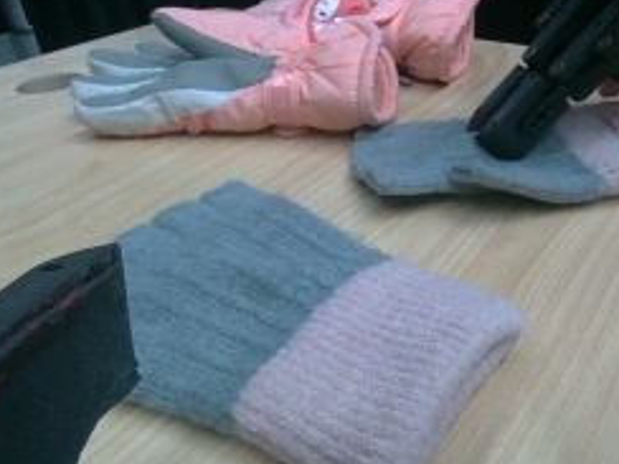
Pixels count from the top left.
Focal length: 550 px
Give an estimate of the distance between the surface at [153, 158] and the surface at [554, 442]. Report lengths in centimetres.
25.1
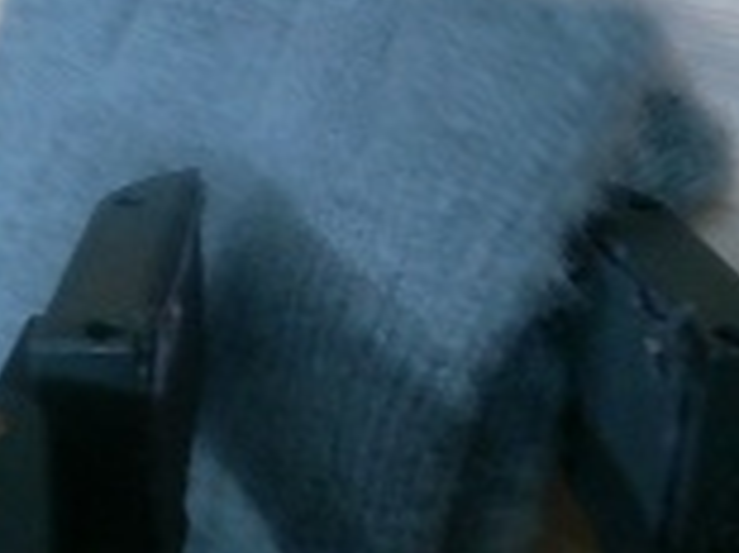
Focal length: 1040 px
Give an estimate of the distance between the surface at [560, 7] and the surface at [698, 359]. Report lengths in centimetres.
3.5
